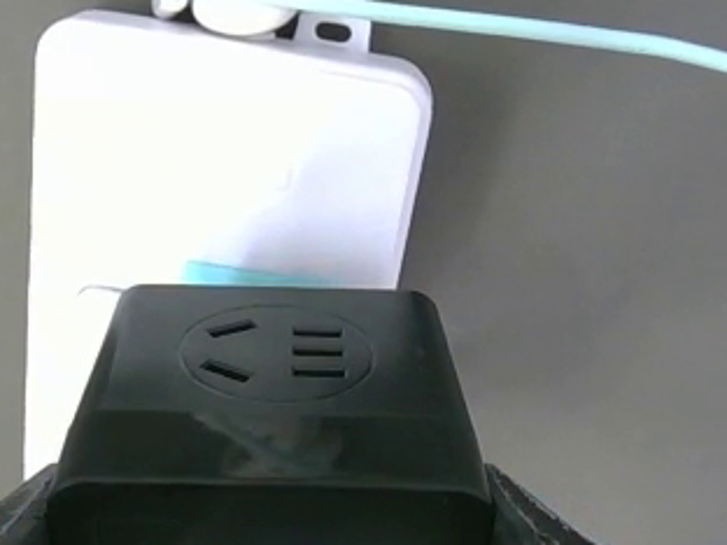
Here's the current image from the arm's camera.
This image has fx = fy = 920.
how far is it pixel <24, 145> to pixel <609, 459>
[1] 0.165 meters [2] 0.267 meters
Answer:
1
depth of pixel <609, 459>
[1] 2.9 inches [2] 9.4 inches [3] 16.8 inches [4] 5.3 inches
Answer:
2
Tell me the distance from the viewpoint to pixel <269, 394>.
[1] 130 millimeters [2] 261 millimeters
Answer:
1
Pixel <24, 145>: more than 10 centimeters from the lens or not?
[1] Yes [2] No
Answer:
1
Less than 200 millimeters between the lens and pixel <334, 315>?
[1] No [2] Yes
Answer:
2
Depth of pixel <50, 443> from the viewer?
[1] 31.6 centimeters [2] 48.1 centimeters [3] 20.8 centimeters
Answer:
3
